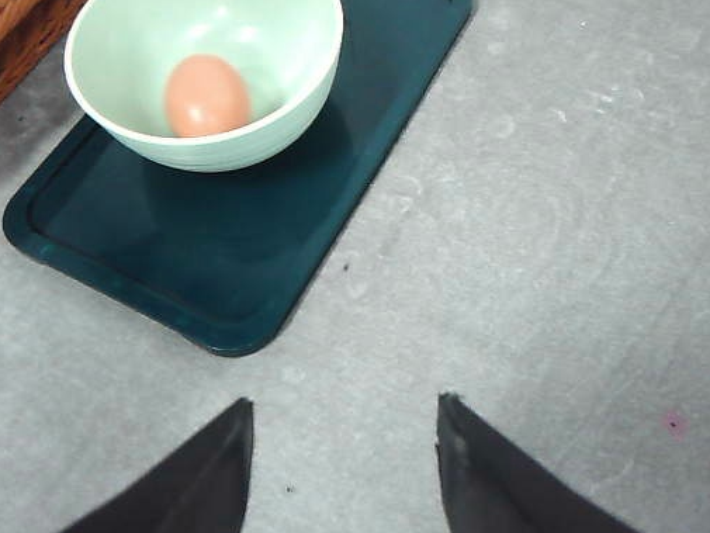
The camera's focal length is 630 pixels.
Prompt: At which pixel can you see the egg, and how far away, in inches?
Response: (207,94), 12.0 inches

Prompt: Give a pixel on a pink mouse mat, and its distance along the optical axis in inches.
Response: No pink mouse mat in this image

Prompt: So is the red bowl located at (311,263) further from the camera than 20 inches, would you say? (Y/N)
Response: No red bowl visible

